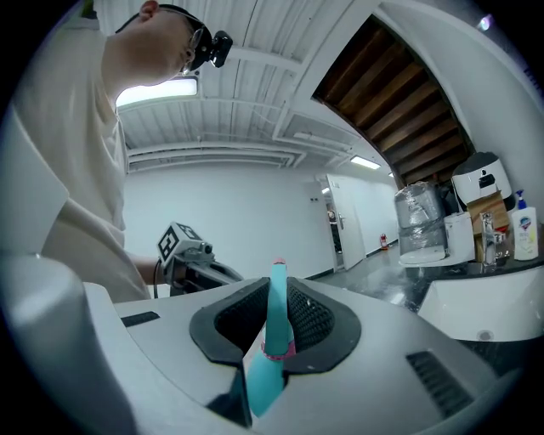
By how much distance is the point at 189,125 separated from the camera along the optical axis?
1.446 metres

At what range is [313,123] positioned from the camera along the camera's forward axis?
5.967ft

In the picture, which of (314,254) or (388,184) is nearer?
(314,254)

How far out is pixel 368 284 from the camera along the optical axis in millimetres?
403

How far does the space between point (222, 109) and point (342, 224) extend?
110.04 inches

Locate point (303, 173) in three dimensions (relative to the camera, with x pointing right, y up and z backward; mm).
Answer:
(530, 886, -2539)

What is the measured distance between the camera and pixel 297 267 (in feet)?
6.740

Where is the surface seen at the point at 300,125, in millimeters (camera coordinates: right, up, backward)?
(382, 1507, -1839)

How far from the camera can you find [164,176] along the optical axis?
66.61 inches

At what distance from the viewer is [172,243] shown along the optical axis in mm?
190

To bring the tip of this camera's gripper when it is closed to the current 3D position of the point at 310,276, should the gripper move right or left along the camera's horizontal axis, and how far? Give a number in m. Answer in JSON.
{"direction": "right", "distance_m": 0.589}

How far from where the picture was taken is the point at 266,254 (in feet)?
6.408

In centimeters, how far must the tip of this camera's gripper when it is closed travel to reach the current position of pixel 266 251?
193.0

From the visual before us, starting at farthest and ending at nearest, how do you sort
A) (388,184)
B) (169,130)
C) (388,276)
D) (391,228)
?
(388,184)
(391,228)
(169,130)
(388,276)

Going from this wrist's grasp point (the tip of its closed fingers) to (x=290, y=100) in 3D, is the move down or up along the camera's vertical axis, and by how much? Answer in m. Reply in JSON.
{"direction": "up", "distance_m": 1.394}

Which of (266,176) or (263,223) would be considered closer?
(263,223)

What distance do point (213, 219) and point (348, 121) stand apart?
232.7 cm

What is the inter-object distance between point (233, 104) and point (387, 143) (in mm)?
2165

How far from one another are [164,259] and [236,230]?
1765mm

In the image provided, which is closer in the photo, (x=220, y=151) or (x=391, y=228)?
(x=220, y=151)

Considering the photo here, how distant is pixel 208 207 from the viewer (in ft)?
6.019

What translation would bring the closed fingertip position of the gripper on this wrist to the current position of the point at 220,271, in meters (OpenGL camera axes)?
(-0.107, -0.057, -0.130)

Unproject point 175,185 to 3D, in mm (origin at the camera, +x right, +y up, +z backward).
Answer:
(-1638, 504, -1730)

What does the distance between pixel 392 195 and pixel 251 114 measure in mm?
4959

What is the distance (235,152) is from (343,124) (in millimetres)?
1752

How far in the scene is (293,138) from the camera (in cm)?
192.1

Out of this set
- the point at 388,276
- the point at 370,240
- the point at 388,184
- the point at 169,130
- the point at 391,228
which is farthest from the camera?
the point at 388,184
